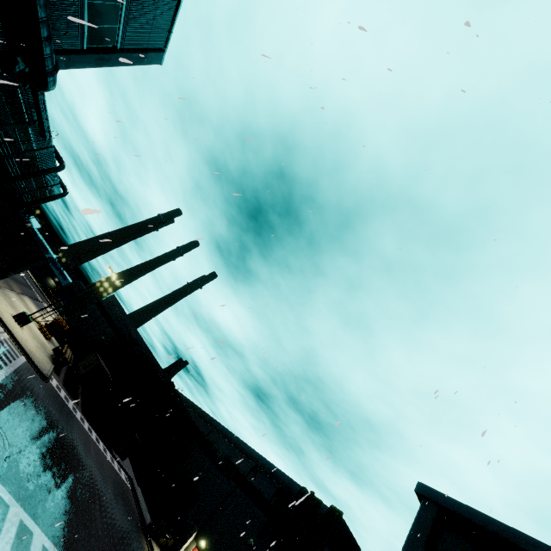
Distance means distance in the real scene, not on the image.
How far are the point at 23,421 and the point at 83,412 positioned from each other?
61.4ft

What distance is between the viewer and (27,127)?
39.7 metres

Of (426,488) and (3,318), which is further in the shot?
(3,318)

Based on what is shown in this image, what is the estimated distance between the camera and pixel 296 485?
23.9 metres

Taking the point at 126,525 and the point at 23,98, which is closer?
the point at 126,525

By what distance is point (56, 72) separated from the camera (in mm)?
12016

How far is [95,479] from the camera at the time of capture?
2086 cm

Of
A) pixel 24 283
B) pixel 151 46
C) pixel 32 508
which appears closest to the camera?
pixel 32 508

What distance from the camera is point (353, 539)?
20.1m

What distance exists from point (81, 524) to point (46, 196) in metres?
71.0

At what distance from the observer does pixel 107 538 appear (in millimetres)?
16109

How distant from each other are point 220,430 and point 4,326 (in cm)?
2569

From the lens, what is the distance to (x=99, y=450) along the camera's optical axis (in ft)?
90.1

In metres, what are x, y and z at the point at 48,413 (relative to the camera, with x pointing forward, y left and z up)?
(20.45, 16.84, -10.26)

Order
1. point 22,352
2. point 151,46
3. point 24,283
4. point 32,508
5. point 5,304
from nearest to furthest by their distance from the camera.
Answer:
1. point 32,508
2. point 151,46
3. point 22,352
4. point 5,304
5. point 24,283

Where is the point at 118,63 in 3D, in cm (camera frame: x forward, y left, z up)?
(1448, 826, 1115)

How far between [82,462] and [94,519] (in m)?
5.75

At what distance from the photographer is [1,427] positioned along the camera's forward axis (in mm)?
13039

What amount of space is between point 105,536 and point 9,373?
11906mm

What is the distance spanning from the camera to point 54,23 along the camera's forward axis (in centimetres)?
1127

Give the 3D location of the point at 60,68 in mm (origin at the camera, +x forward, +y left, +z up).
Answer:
(13102, 10215, 9847)

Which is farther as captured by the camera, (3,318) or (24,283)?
(24,283)

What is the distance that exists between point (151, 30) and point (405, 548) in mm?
32352
